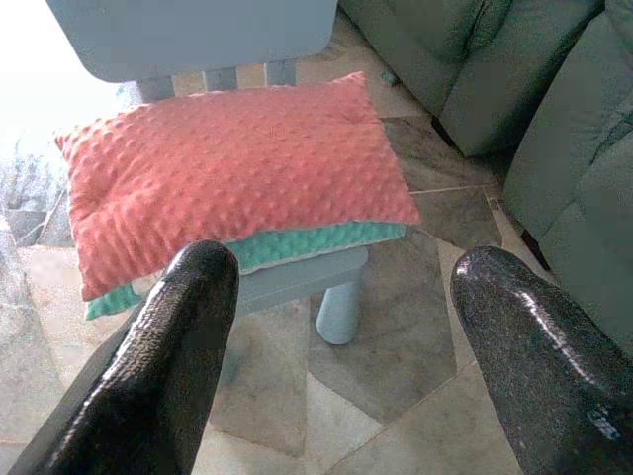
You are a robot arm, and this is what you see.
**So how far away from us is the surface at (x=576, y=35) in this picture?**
It's roughly 75.6 cm from the lens.

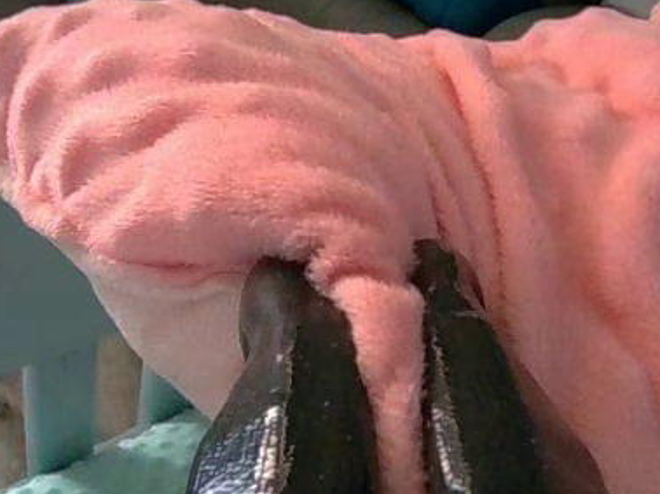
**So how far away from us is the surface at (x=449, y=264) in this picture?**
It's roughly 9.0 cm from the lens.

